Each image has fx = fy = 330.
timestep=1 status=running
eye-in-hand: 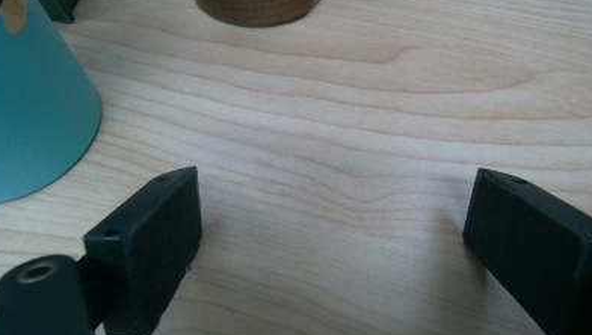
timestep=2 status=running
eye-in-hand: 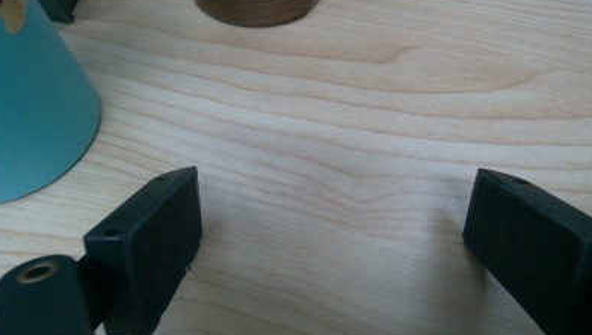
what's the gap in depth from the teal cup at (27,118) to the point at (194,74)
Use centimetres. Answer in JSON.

{"result_cm": 3.9}

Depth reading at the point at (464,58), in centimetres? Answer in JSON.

{"result_cm": 13.5}

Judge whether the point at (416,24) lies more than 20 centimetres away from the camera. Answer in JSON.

{"result": false}

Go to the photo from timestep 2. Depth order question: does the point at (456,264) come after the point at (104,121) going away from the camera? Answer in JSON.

{"result": false}

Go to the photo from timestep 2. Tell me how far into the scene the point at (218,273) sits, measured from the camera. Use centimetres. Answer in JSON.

{"result_cm": 9.7}

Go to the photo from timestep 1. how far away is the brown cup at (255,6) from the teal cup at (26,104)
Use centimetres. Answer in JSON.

{"result_cm": 8.8}

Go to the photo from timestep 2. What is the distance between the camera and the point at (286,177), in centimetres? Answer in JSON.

{"result_cm": 11.1}

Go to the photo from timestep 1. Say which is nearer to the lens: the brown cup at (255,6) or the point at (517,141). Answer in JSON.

{"result": "point at (517,141)"}

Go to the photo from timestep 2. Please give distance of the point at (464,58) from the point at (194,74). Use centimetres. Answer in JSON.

{"result_cm": 11.1}

